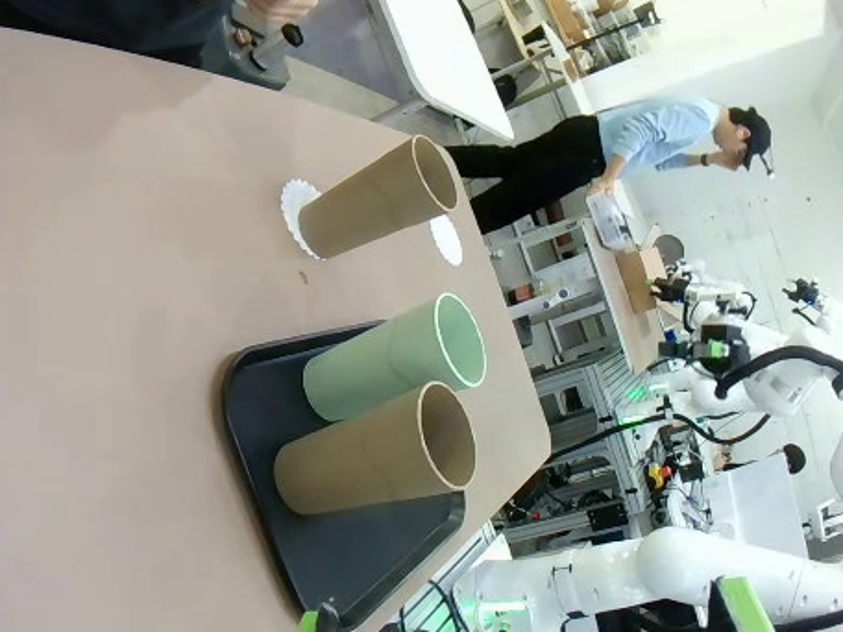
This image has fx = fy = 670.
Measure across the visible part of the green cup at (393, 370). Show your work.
Actual span ≈ 17.3 cm
Edge pixels: (313, 407), (478, 331)
Span in pixels = √((478 − 313)² + (407 − 331)²) = 182 px
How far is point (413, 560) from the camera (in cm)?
70.8
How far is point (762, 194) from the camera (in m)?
5.06
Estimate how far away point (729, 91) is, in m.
3.85
